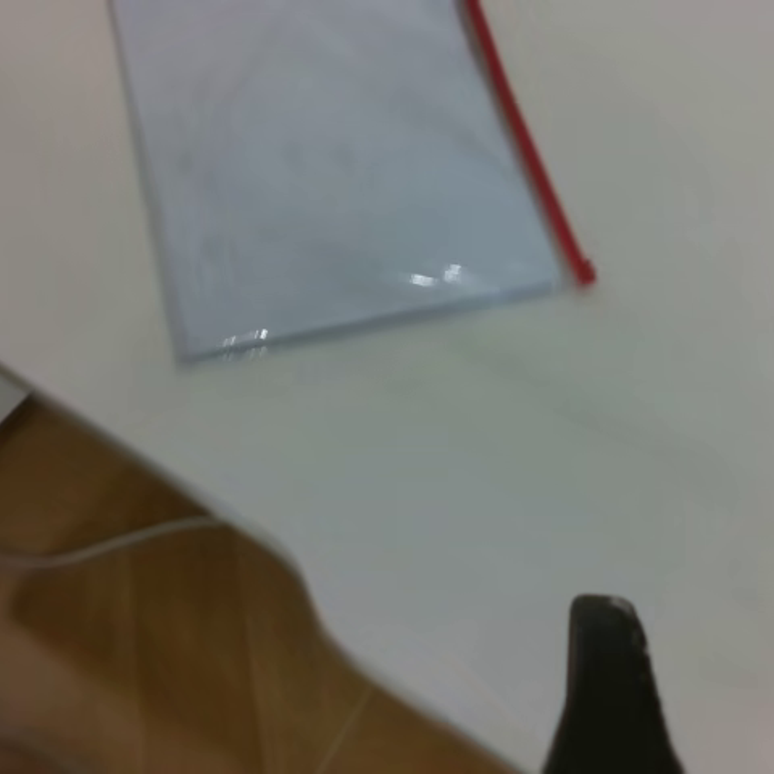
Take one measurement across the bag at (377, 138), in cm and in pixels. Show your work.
Actual size ≈ 23.3 cm
Endpoints: (143, 183), (519, 111)
Size in pixels = √((519 - 143)² + (183 - 111)²) = 383 px
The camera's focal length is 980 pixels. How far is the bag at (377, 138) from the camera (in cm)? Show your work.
Distance from the camera = focal length × actual size / size in pixels = 980 × 23.3 / 383 = 59.6 cm
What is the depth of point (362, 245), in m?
0.56
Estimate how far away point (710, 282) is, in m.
0.57
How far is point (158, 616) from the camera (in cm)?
120.4
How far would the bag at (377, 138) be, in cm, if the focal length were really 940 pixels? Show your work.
Distance from the camera = focal length × actual size / size in pixels = 940 × 23.3 / 383 = 57.2 cm
